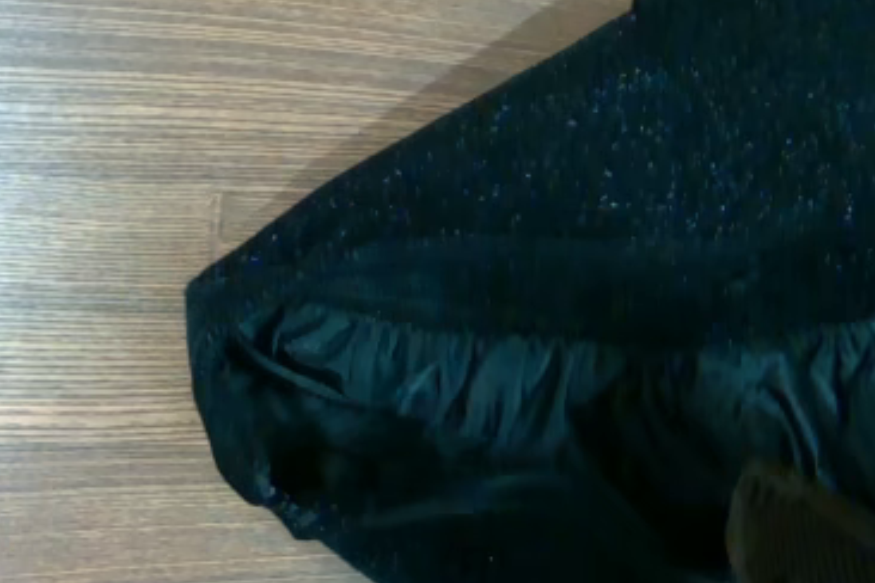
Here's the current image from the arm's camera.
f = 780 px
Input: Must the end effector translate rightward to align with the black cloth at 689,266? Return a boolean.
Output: True
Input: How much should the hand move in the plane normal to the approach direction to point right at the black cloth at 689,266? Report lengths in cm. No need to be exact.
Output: Move 13 centimeters to the right and 8 centimeters down.
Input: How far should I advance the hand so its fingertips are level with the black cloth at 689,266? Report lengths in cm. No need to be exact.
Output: Roughly 20 centimeters ahead of the tips.
